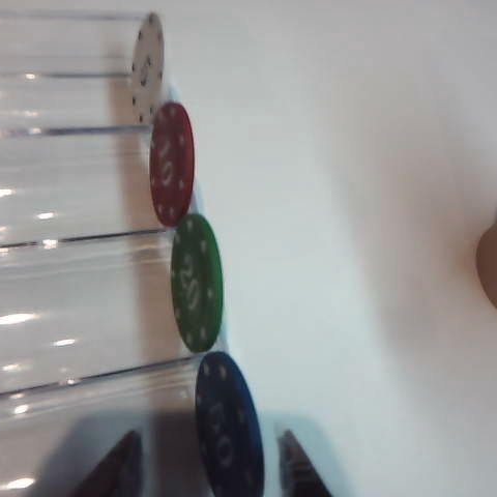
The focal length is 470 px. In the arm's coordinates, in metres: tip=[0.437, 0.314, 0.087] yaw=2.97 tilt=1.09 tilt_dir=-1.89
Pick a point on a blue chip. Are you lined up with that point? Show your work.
Blue chip: at (227, 425)
Where the gripper would land if it went straight down: (187, 447)
Gap right in the picture ≈ 0.006 m
Gap up in the picture ≈ 0.003 m
Picture right, in the arm's axes = (cos(yaw), sin(yaw)) = (cos(2.97), sin(2.97)) = (-0.985, 0.171)
Picture up, in the arm's axes = (-sin(yaw), cos(yaw)) = (-0.171, -0.985)
Move = gap right · picture right + gap up · picture up = 0.006 · (-0.985, 0.171) + 0.003 · (-0.171, -0.985) = (-0.006, -0.002) m
Target = tip + move = (0.437, 0.314) + (-0.006, -0.002) = (0.431, 0.312) m
Distance to move = √((-0.006)² + (-0.002)²) = 0.006 m
Lined up (within 0.02 m)? 0.006 < 0.02, so yes
